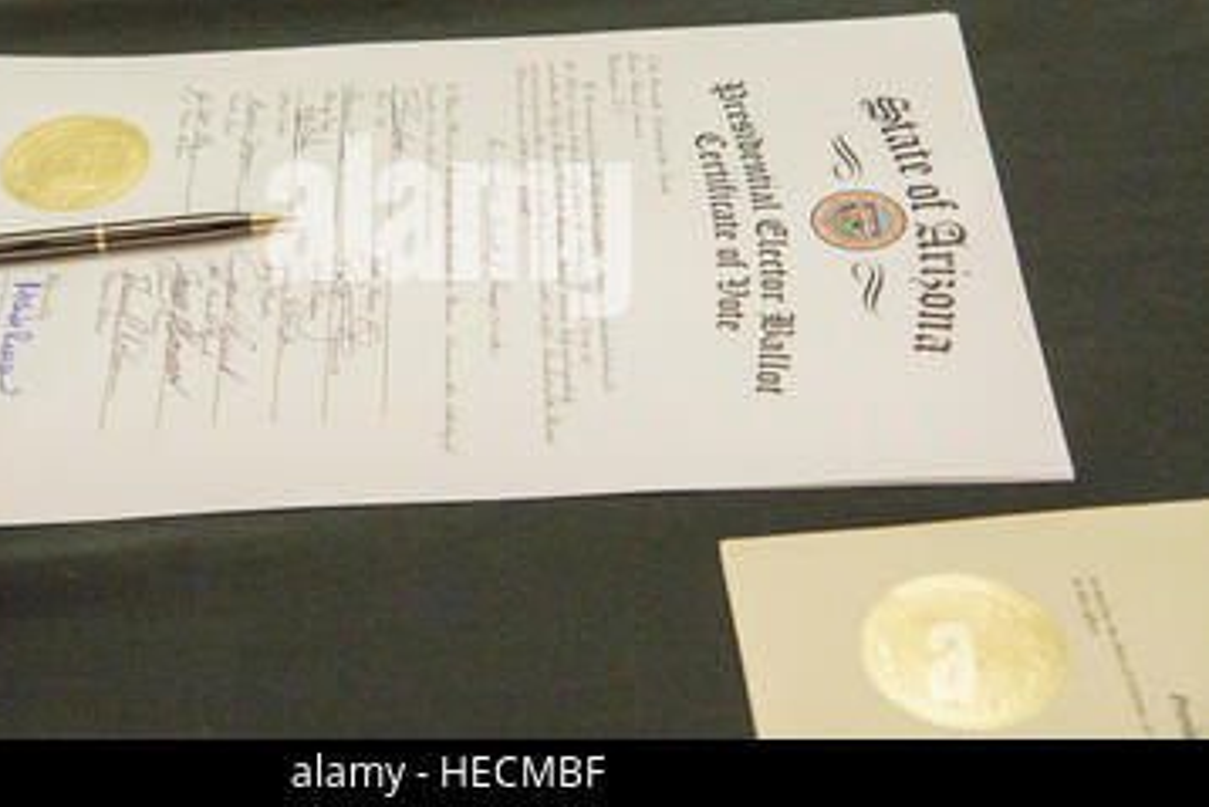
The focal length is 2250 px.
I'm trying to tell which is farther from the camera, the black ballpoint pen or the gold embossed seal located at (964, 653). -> the black ballpoint pen
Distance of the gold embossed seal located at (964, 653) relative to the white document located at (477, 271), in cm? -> 22.9 cm
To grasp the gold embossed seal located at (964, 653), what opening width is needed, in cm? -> 6.9 cm
